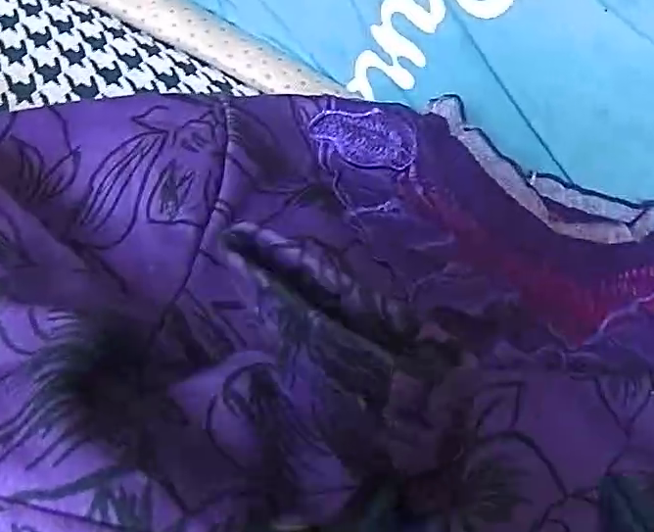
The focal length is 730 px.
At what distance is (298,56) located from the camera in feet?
1.417

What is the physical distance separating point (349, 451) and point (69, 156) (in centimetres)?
17.1

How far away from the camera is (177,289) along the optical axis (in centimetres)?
27.8

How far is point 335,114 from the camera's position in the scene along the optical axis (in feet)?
1.208

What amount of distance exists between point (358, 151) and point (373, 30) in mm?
96

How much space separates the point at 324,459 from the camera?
24.1cm

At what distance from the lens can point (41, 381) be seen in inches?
7.47

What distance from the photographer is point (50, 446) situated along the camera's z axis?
0.178 metres

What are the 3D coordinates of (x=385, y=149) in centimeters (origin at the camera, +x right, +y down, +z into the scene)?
(2.9, -6.0, 37.3)

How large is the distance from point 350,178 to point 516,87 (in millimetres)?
128

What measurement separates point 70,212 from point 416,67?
0.763ft

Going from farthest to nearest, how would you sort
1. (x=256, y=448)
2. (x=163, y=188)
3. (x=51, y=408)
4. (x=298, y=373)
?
(x=163, y=188), (x=298, y=373), (x=256, y=448), (x=51, y=408)

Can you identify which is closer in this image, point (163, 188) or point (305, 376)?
point (305, 376)

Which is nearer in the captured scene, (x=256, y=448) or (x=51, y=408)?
(x=51, y=408)

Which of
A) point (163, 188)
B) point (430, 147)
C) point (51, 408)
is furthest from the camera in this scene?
point (430, 147)

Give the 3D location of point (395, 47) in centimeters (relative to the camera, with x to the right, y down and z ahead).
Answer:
(3.7, -13.1, 42.4)

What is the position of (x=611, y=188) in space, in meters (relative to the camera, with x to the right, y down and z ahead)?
(0.178, -0.051, 0.436)

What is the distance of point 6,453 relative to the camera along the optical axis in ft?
0.572

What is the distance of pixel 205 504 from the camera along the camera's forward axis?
7.49 inches

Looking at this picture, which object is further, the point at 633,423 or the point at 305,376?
the point at 633,423

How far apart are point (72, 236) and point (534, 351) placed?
207mm

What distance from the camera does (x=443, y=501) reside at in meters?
0.252

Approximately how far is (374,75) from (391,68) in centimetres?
1.1
